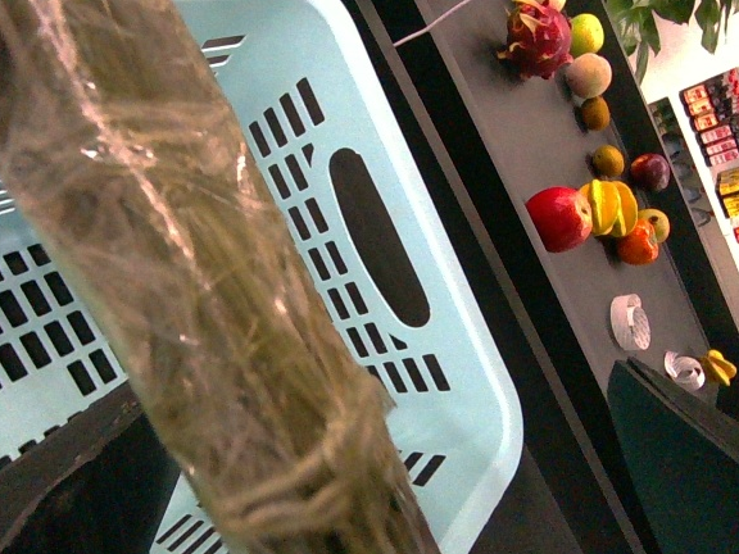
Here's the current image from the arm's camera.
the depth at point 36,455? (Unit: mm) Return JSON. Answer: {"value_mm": 67}
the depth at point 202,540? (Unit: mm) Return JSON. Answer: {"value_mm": 295}
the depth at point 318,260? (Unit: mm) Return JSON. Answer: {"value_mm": 317}
